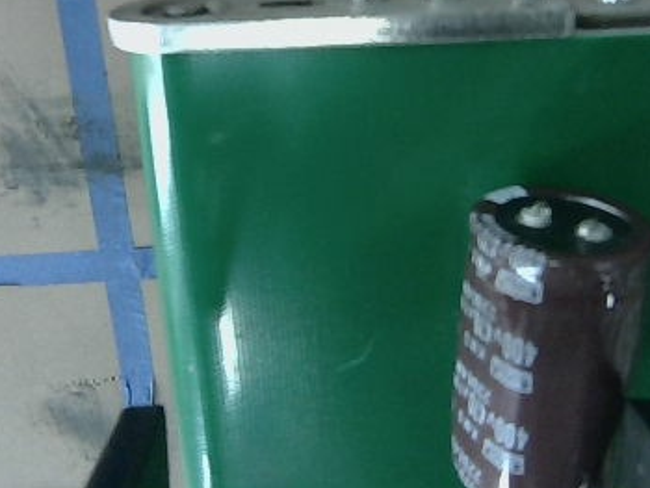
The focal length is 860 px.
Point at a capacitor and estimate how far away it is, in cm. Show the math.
Position in the image: (552, 290)
Opposite edges: (458, 339), (628, 371)
Size in the image = √((628 − 458)² + (371 − 339)²) = 173 px
Real size ≈ 2.9 cm
Depth = focal length × real size ÷ size in the image = 860 × 2.9 ÷ 173 = 14.4 cm
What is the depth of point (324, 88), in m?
0.153
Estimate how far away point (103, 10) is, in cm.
22.2
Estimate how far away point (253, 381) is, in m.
0.173
